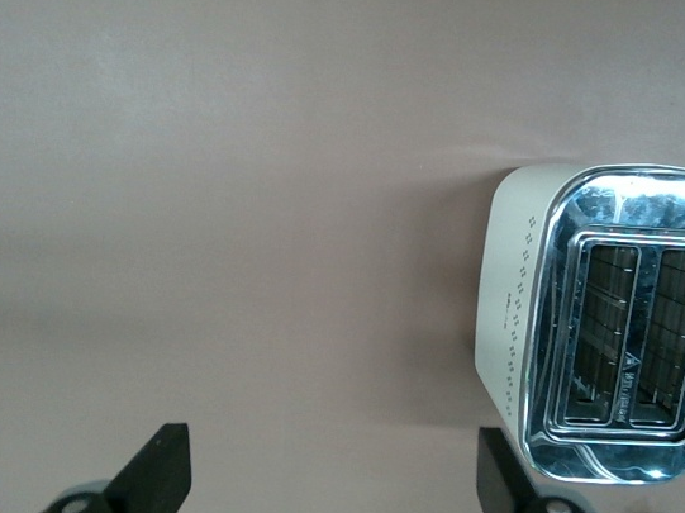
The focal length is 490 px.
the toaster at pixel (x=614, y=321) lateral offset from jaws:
0.197m to the right
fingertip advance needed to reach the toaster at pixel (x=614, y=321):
0.202m
